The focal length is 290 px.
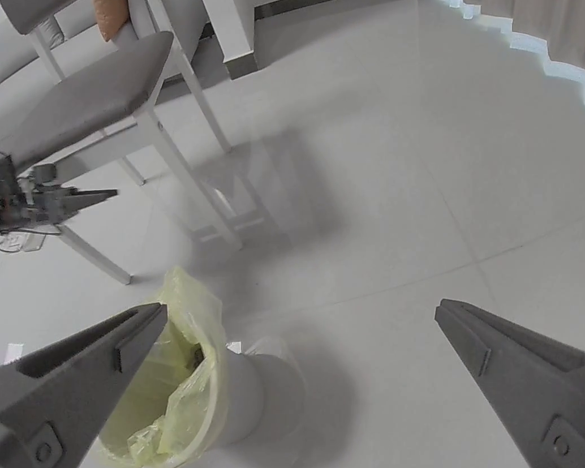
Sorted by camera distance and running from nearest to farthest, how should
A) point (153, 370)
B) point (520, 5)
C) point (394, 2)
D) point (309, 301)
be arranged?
point (153, 370), point (309, 301), point (520, 5), point (394, 2)

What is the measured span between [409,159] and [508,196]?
0.27 meters

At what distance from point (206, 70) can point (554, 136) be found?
1494 mm

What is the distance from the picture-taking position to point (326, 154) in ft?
2.62

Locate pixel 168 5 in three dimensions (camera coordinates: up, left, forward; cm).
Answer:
(84.2, 49.0, 84.4)

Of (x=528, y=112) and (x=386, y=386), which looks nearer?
(x=386, y=386)

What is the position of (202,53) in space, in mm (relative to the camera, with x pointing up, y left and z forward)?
(1019, 539, 1441)

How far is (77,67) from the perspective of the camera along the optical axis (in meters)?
0.95

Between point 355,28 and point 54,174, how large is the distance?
4.548 ft

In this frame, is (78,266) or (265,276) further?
(78,266)

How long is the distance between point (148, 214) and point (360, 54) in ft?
3.32

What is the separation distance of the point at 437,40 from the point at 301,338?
1.22 metres

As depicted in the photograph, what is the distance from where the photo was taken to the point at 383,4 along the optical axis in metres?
1.27

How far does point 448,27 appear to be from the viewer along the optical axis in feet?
3.29

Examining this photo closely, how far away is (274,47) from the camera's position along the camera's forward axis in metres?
1.25

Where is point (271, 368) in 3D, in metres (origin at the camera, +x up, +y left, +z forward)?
(-0.260, 0.039, 0.562)

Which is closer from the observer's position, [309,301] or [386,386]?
[386,386]

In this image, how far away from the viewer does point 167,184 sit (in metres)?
0.91

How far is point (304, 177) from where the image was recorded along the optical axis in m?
0.78

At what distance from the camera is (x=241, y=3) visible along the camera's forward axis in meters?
1.07

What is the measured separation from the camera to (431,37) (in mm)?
987

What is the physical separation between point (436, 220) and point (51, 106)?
854mm

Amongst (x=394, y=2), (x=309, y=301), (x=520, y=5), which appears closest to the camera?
(x=309, y=301)
